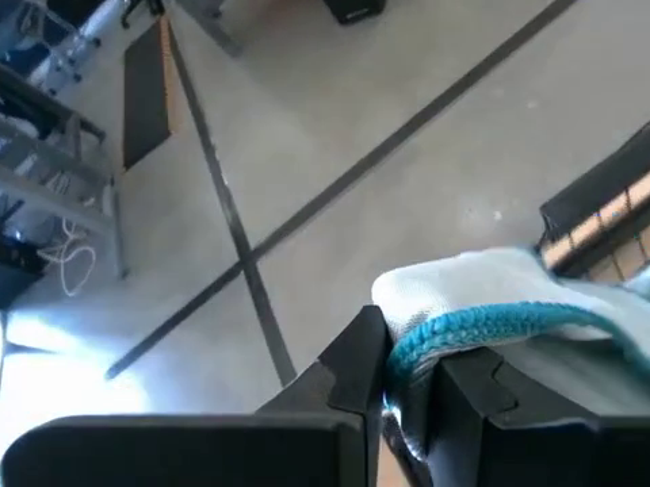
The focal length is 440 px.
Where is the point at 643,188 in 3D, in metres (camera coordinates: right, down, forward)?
(0.317, -0.055, 0.412)

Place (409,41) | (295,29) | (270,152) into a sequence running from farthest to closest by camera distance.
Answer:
(295,29) > (270,152) > (409,41)

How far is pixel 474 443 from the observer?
59 mm

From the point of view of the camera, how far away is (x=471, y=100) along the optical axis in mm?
1636

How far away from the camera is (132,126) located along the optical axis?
3146mm

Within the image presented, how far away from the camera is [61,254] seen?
2.93 metres

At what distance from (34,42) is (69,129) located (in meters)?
1.43

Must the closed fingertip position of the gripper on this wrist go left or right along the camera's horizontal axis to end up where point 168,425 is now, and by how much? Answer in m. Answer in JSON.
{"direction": "left", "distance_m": 0.030}

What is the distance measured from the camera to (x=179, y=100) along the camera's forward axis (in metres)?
2.92

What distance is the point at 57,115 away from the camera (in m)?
3.19

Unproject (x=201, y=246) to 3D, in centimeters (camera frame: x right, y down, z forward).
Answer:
(-60.5, 1.7, 220.8)

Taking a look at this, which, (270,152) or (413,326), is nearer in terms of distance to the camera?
(413,326)

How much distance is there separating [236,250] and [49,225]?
1.77 meters

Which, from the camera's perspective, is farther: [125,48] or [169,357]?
[125,48]

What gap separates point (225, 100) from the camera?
2614mm

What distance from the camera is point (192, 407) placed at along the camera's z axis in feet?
6.00

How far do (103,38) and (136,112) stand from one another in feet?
5.00

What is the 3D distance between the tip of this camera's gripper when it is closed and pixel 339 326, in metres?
1.49

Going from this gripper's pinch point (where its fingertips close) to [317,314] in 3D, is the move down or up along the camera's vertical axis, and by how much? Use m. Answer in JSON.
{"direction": "down", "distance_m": 0.246}

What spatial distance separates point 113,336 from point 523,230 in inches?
80.81

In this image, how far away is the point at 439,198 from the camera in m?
1.55

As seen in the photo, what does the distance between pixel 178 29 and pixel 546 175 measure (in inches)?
119.51

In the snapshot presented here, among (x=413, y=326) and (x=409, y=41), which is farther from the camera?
(x=409, y=41)

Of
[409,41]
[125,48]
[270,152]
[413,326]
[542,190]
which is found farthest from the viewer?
[125,48]

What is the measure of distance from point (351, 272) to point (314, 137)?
29.47 inches

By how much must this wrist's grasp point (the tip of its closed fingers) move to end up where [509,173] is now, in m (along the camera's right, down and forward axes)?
(0.603, -0.254, 1.323)

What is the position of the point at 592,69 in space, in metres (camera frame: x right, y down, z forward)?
(0.899, -0.585, 1.409)
